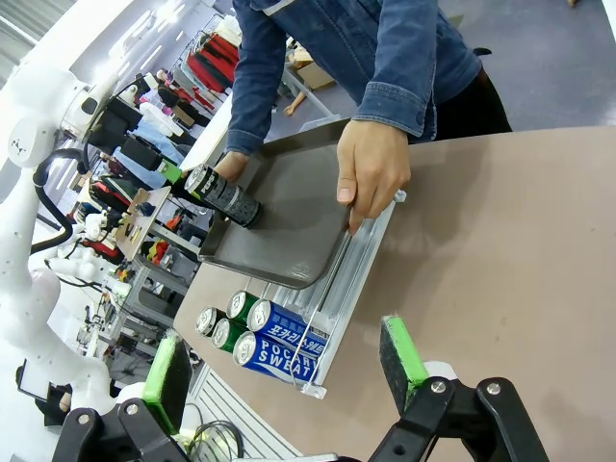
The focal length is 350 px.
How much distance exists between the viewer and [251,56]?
2.288 feet

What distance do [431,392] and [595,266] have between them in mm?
371

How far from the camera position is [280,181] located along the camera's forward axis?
2.141 ft

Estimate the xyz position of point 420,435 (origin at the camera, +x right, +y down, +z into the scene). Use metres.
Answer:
(0.028, 0.049, 0.075)

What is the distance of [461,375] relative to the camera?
1.236 ft

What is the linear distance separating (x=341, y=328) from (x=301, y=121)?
3147 millimetres

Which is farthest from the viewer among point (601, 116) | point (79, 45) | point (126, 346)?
point (79, 45)

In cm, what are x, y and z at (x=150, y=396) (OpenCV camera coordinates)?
(-5.1, 5.1, 9.9)

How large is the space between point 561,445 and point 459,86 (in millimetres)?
676

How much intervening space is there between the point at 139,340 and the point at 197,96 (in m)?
3.076

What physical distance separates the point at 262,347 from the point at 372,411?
17.8cm

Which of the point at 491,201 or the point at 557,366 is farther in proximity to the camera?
the point at 491,201

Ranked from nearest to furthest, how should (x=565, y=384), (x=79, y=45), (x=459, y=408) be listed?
(x=459, y=408) < (x=565, y=384) < (x=79, y=45)

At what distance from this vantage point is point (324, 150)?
1.958 ft

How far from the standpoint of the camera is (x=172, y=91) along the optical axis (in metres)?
3.902

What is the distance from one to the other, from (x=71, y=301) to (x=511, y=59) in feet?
12.569

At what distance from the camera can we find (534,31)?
5.559 ft

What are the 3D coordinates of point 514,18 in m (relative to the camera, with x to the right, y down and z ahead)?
(1.510, -1.609, 1.892)

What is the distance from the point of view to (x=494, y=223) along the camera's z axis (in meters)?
0.447

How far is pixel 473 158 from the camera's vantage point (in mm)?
530

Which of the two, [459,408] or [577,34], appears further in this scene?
[577,34]

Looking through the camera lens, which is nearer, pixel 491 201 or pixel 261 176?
pixel 491 201

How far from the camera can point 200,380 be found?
104.4cm
